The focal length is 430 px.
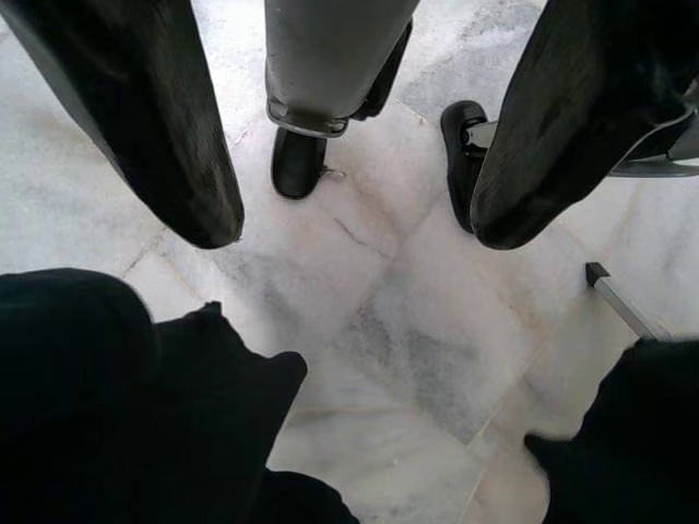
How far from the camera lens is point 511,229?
0.087m

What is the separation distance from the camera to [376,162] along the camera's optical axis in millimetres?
627

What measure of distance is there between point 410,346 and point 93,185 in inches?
19.67

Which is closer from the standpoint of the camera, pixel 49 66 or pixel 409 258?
pixel 49 66

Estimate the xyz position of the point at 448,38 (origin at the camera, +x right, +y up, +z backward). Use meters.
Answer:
(0.140, 0.339, -0.623)

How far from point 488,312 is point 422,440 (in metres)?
0.219

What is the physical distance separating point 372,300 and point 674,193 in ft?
1.677

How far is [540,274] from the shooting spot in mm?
664

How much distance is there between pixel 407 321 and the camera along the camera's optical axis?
645mm

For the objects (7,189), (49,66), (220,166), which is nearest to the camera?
(49,66)

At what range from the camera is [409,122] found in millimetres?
627

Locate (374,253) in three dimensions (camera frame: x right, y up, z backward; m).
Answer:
(0.033, 0.027, -0.634)

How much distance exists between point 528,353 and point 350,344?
27.7 centimetres

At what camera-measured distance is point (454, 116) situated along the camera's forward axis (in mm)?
612

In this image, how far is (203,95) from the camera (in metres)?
0.075

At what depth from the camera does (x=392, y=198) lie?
2.076ft

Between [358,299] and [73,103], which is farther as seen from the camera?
[358,299]

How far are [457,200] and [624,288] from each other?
30.6 cm

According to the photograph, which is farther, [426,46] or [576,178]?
[426,46]

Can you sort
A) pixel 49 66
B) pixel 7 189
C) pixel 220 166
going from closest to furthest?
pixel 49 66 < pixel 220 166 < pixel 7 189

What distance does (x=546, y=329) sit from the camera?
0.669m

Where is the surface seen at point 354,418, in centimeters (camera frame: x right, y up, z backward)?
(0.4, -21.7, -64.3)

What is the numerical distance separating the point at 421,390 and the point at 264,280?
284 mm
